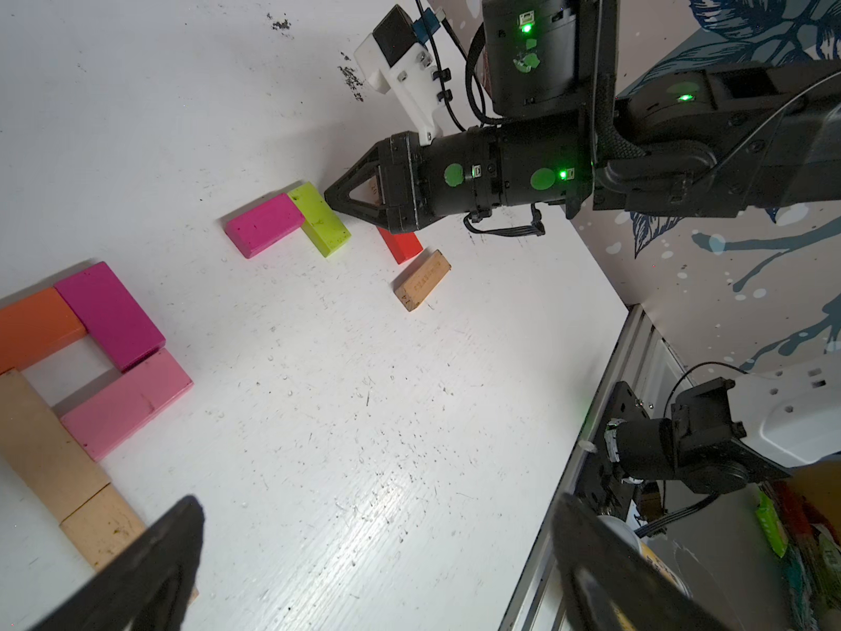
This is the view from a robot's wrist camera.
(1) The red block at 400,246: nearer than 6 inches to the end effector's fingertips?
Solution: no
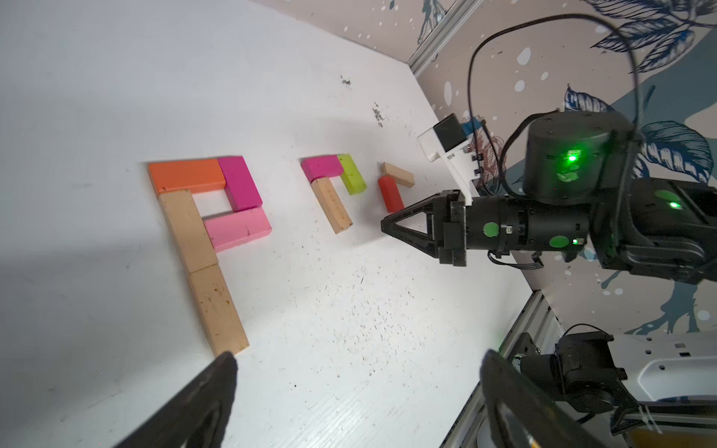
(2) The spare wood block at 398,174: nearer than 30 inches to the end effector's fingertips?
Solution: yes
